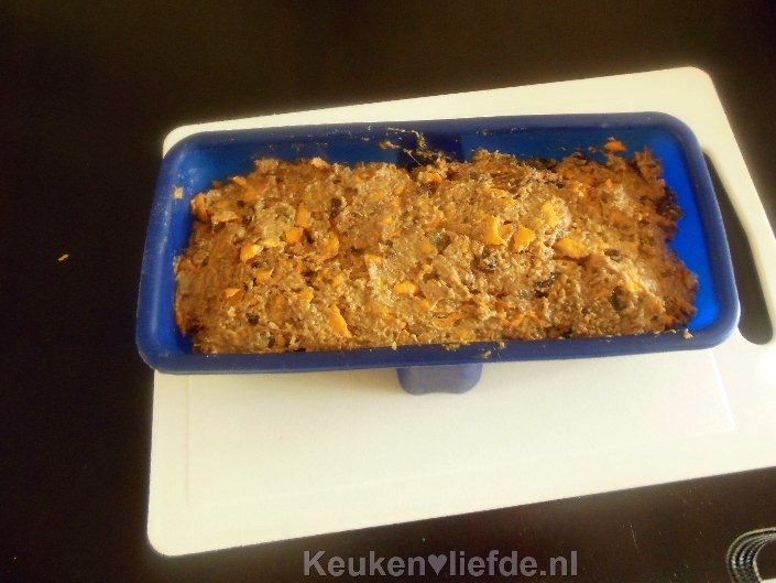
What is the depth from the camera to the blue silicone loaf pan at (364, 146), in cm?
33.5
